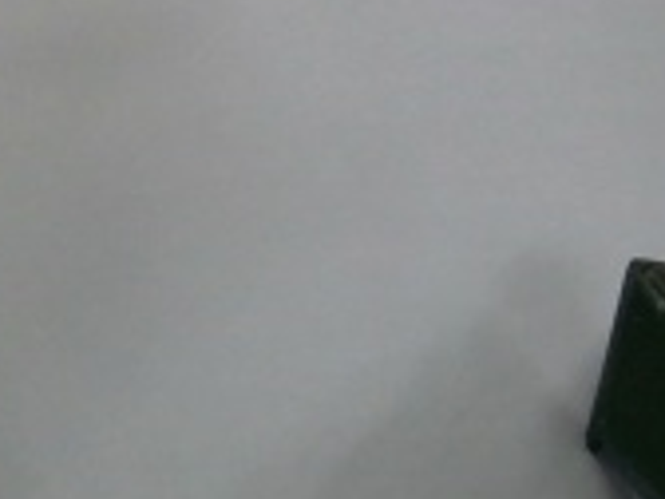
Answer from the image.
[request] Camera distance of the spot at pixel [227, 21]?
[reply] 12.6 cm
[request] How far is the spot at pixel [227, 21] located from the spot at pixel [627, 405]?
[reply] 7.4 cm
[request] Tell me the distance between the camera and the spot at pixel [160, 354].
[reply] 10.1 cm
